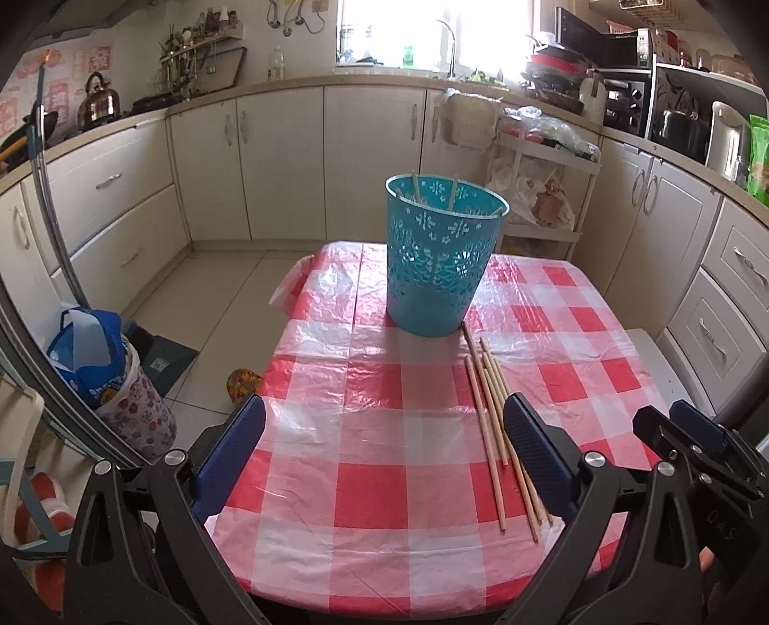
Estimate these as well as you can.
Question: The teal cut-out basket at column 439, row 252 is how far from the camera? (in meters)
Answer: approx. 0.263 meters

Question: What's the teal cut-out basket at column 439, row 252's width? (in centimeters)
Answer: approx. 10.6 centimeters

